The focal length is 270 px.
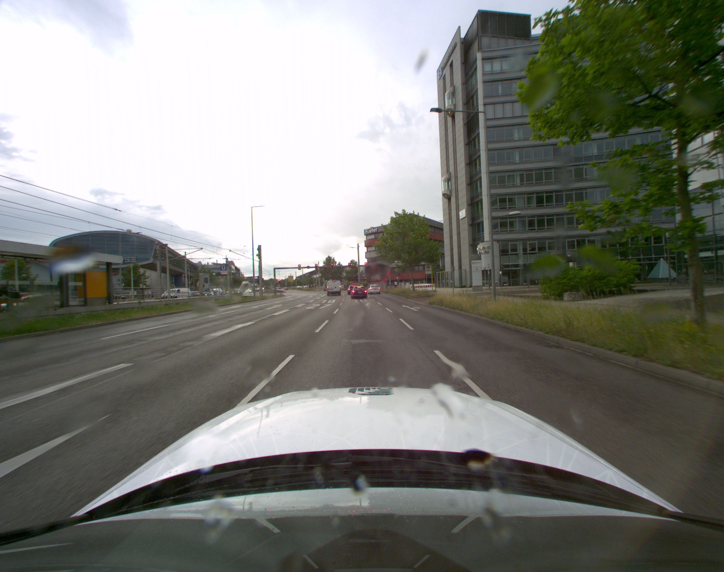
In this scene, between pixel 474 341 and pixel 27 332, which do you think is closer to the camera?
pixel 474 341

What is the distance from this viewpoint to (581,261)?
39.2 metres

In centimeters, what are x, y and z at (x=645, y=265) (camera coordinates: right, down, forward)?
(3943, -264, 3837)

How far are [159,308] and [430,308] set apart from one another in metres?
17.1

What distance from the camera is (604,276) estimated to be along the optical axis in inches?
648

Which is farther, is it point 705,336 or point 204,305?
point 204,305

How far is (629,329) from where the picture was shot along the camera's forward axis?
226 inches

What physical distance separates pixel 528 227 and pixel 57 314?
48641mm

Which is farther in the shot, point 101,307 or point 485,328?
point 101,307

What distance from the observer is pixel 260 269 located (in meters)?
38.0

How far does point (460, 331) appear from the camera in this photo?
857 cm

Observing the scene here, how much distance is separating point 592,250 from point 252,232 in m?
47.4

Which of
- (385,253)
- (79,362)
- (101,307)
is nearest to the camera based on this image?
(79,362)

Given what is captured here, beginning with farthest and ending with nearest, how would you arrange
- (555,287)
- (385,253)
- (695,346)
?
1. (385,253)
2. (555,287)
3. (695,346)

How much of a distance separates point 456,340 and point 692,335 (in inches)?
167

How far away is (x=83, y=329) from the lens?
1052 centimetres

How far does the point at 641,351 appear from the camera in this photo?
5088 millimetres

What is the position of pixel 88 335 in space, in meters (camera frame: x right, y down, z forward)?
(-9.54, 1.71, 9.27)

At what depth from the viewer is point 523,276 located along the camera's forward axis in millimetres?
41374

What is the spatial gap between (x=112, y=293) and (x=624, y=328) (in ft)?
71.9

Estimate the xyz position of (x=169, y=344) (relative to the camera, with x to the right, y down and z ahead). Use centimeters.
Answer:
(-542, 162, 742)

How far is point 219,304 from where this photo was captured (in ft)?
73.5

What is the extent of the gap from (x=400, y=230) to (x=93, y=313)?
27469mm
